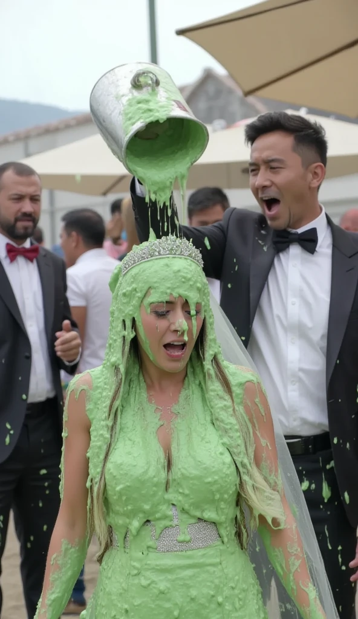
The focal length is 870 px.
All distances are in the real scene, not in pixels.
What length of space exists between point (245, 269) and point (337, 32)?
6.33 feet

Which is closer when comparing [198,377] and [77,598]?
[198,377]

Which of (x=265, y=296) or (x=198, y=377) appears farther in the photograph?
(x=265, y=296)

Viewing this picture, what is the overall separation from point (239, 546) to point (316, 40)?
3262mm

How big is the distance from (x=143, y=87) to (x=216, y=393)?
2.98ft

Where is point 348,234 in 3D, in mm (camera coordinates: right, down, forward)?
(699, -309, 3609)

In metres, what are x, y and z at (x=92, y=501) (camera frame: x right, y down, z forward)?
(-0.24, 0.54, 2.44)

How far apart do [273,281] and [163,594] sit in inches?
60.0

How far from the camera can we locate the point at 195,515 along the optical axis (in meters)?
2.37

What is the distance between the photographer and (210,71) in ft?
59.3

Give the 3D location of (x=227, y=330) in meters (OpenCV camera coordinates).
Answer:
(0.17, 0.08, 3.10)

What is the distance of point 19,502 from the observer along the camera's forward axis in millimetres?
4449

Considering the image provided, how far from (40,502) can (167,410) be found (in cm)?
214

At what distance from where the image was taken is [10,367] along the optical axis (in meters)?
4.32

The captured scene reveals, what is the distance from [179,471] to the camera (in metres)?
2.37

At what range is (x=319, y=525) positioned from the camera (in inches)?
133

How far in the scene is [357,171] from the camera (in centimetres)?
815

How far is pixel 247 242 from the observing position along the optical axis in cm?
360

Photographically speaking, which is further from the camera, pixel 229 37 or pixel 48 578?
pixel 229 37

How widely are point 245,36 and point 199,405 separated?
285 centimetres

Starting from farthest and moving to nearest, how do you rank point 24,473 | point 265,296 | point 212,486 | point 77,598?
point 77,598
point 24,473
point 265,296
point 212,486

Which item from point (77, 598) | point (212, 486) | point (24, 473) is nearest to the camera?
point (212, 486)

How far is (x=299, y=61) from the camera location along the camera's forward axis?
4973mm
